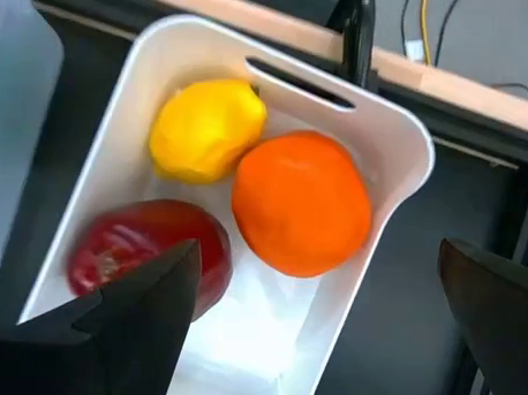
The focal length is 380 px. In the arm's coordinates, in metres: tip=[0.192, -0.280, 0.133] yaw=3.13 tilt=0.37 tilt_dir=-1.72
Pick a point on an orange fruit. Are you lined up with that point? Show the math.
Orange fruit: at (302, 204)
Spot straight below the gripper: (308, 237)
Gap right in the image ≈ -0.003 m
Gap up in the image ≈ 0.016 m
Image right, in the arm's axes = (cos(yaw), sin(yaw)) = (cos(3.13), sin(3.13)) = (-1.000, 0.012)
Image up, in the arm's axes = (-sin(yaw), cos(yaw)) = (-0.012, -1.000)
Move = gap right × image right + gap up × image up = -0.003 × (-1.000, 0.012) + 0.016 × (-0.012, -1.000) = (0.003, -0.016) m
Goal = tip + move = (0.192, -0.280) + (0.003, -0.016) = (0.195, -0.296) m
Distance to move = √(0.003² + (-0.016)²) = 0.016 m
Lined up (within 0.02 m)? 0.016 < 0.02, so yes
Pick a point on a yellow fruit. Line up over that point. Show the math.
Yellow fruit: at (206, 129)
Spot straight below the gripper: (308, 237)
Gap right in the image ≈ -0.050 m
Gap up in the image ≈ 0.052 m
Image right, in the arm's axes = (cos(yaw), sin(yaw)) = (cos(3.13), sin(3.13)) = (-1.000, 0.012)
Image up, in the arm's axes = (-sin(yaw), cos(yaw)) = (-0.012, -1.000)
Move = gap right × image right + gap up × image up = -0.050 × (-1.000, 0.012) + 0.052 × (-0.012, -1.000) = (0.049, -0.053) m
Goal = tip + move = (0.192, -0.280) + (0.049, -0.053) = (0.241, -0.333) m
Distance to move = √(0.049² + (-0.053)²) = 0.072 m
Already lined up (within 0.02 m)? 0.072 ≥ 0.02, so no
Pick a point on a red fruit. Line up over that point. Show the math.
Red fruit: at (158, 227)
Spot straight below the gripper: (308, 237)
Gap right in the image ≈ -0.066 m
Gap up in the image ≈ 0.006 m
Image right, in the arm's axes = (cos(yaw), sin(yaw)) = (cos(3.13), sin(3.13)) = (-1.000, 0.012)
Image up, in the arm's axes = (-sin(yaw), cos(yaw)) = (-0.012, -1.000)
Move = gap right × image right + gap up × image up = -0.066 × (-1.000, 0.012) + 0.006 × (-0.012, -1.000) = (0.066, -0.007) m
Goal = tip + move = (0.192, -0.280) + (0.066, -0.007) = (0.258, -0.287) m
Distance to move = √(0.066² + (-0.007)²) = 0.066 m
Already lined up (within 0.02 m)? 0.066 ≥ 0.02, so no
